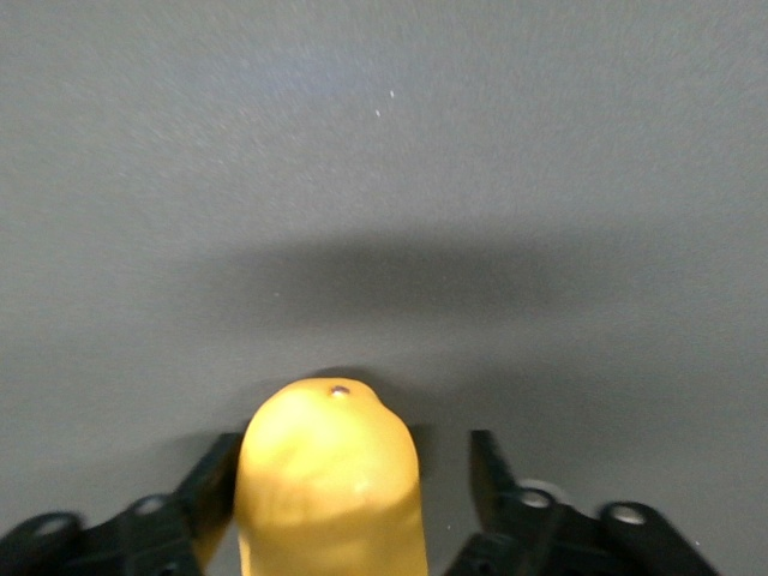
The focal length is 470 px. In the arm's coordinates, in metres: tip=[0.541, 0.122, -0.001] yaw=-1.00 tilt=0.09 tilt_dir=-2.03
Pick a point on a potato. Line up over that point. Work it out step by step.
Potato: at (331, 480)
Where the gripper would land: (358, 468)
Error right in the picture: about -0.006 m
Error up in the picture: about 0.019 m (as if seen from straight overhead; perspective puts the point's pixel below the landing spot)
Picture right, in the arm's axes = (cos(yaw), sin(yaw)) = (cos(-1.00), sin(-1.00)) = (0.540, -0.841)
Picture up, in the arm's axes = (-sin(yaw), cos(yaw)) = (0.841, 0.540)
Move = error right * picture right + error up * picture up = -0.006 * (0.540, -0.841) + 0.019 * (0.841, 0.540) = (0.013, 0.015) m
Goal = tip + move = (0.541, 0.122) + (0.013, 0.015) = (0.554, 0.137) m
Length of the move = sqrt(0.013^2 + 0.015^2) = 0.01985 m
Lined up before moving (within 0.02 m)? 0.01985 < 0.02, so yes
